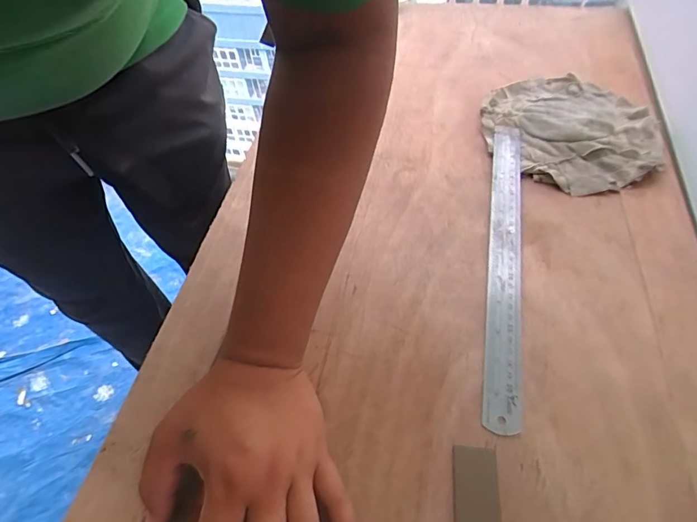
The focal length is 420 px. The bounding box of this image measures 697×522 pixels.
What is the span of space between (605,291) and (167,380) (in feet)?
1.203

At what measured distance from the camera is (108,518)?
0.275 meters

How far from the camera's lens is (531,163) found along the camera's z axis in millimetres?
432

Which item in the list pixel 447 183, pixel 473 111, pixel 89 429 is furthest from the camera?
pixel 89 429

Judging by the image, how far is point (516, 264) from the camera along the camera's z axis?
14.38 inches

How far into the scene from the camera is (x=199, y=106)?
0.476 meters

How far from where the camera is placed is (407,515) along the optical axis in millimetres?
269

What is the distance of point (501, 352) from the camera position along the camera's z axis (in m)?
0.324

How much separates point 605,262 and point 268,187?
297mm

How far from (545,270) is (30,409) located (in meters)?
1.110

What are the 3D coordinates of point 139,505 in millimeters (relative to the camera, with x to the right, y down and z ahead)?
(-141, 165, 281)

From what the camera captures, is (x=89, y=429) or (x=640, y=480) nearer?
(x=640, y=480)

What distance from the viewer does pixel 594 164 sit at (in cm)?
41.9

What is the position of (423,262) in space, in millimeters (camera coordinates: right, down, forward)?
(68, 2, 379)

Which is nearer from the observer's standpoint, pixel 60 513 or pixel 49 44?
pixel 49 44

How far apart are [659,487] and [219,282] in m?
0.356

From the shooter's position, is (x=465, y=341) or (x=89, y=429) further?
(x=89, y=429)

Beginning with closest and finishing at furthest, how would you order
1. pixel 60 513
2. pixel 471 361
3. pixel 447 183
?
1. pixel 471 361
2. pixel 447 183
3. pixel 60 513

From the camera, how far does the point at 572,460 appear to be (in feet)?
0.921

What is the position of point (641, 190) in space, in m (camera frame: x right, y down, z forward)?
(0.291, -0.070, 0.414)

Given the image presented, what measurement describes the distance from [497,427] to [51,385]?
41.83 inches

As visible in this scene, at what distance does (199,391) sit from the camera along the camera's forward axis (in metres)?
0.266

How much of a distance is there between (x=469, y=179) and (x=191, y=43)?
335mm
